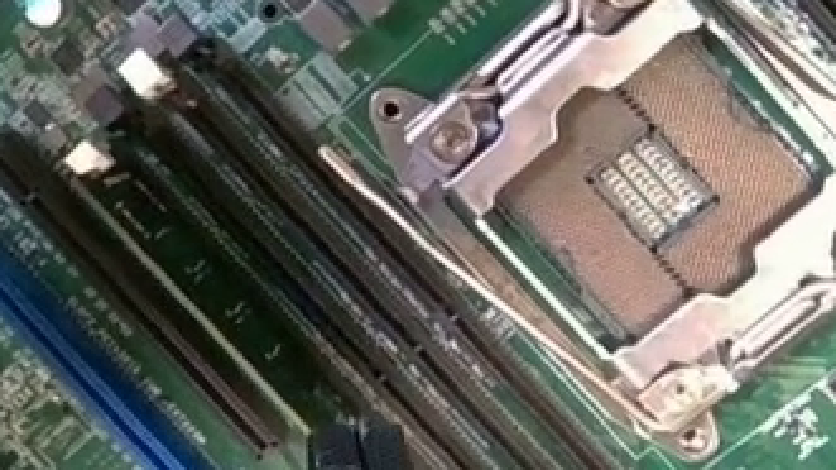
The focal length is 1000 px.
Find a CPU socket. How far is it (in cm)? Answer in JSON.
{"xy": [650, 173], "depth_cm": 20.0}
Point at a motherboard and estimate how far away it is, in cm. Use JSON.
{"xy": [498, 24], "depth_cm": 20.1}
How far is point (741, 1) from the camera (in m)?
0.192
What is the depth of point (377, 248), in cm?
20.5
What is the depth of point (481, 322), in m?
0.209
